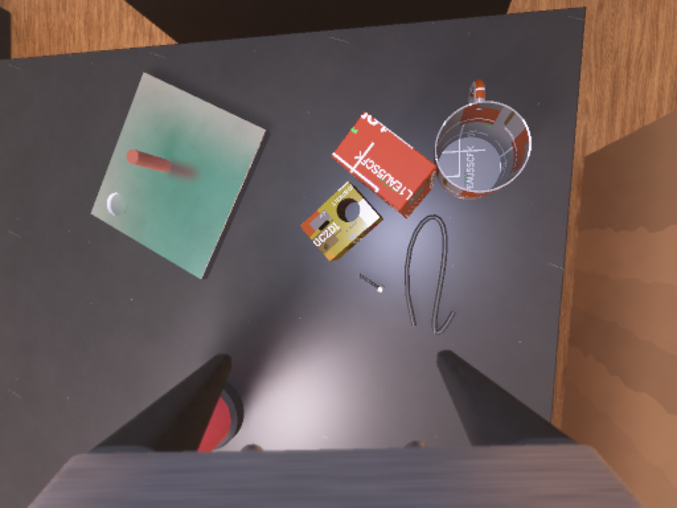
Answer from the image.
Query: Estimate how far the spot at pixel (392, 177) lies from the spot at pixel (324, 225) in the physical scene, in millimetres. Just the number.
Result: 131
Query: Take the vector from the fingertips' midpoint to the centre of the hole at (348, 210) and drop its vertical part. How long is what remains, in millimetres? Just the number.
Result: 88
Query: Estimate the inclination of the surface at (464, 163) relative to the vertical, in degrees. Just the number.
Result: 90
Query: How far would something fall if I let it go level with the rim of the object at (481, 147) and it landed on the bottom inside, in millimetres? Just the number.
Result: 87
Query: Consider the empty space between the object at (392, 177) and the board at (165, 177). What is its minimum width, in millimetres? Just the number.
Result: 125
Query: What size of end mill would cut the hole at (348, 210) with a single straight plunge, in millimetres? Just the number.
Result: 26
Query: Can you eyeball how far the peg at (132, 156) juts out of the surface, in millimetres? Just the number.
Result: 54
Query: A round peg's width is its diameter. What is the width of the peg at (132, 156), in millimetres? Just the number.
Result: 17
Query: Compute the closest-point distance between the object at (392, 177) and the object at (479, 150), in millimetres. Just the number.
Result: 5
